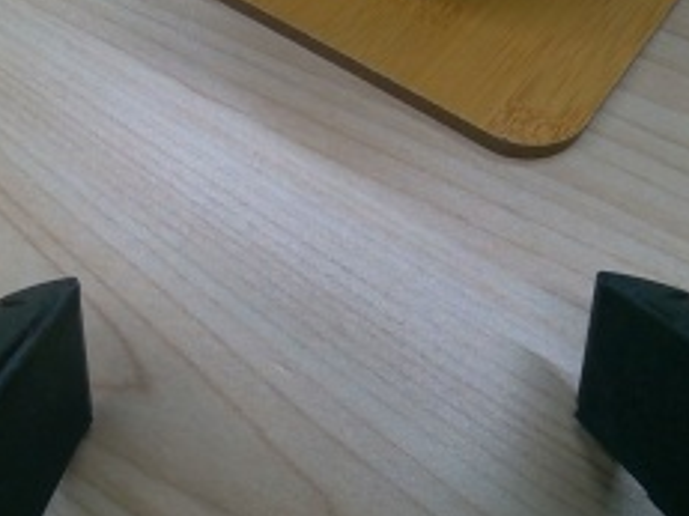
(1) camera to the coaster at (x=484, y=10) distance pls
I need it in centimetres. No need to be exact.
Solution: Approximately 15 cm.
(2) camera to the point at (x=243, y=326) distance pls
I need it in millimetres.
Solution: Approximately 108 mm.
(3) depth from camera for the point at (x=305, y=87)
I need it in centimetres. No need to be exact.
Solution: Approximately 14 cm.
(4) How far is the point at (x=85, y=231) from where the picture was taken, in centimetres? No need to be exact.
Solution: Approximately 11 cm.
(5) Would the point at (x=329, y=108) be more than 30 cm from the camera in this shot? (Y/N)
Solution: N.
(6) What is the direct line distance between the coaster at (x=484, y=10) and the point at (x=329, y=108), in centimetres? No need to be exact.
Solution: Approximately 4 cm.
